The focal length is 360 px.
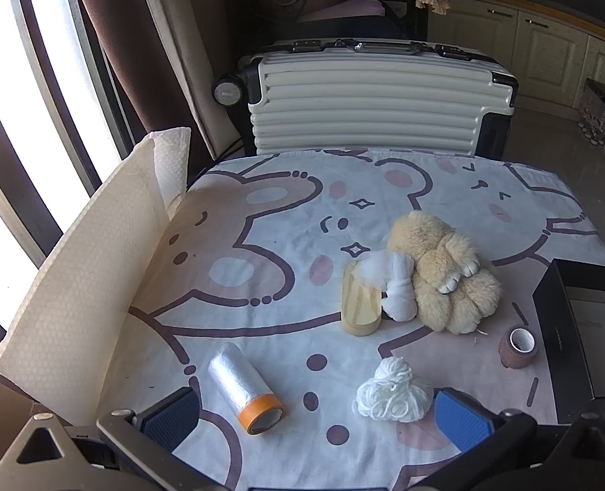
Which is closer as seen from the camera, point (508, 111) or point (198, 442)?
point (198, 442)

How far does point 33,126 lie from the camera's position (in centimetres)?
40.0

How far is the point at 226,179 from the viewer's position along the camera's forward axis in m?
0.632

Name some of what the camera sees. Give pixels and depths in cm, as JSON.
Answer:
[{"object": "pale wooden cylinder", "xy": [361, 305], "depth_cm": 37.6}, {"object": "table", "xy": [270, 226], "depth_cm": 52.1}, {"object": "white suitcase", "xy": [380, 107], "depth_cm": 58.7}]

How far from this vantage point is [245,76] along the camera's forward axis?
566mm

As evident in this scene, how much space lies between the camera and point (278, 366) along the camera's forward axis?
360mm

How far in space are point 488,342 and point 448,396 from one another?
0.284m

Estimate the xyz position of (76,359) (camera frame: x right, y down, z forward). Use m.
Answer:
(-0.257, 0.117, 0.331)

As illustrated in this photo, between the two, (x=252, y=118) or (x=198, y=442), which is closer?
(x=198, y=442)

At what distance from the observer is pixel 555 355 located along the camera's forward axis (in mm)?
303

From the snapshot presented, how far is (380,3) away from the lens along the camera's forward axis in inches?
26.94

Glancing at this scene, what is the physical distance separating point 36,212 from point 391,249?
1.515ft

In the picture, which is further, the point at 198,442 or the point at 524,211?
the point at 524,211

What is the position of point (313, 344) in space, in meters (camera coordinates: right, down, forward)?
(0.012, 0.106, 0.373)

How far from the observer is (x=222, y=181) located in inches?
24.83

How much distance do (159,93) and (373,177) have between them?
0.390 metres

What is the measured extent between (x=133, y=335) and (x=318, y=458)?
28.5 cm

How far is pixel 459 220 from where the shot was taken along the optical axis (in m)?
0.498
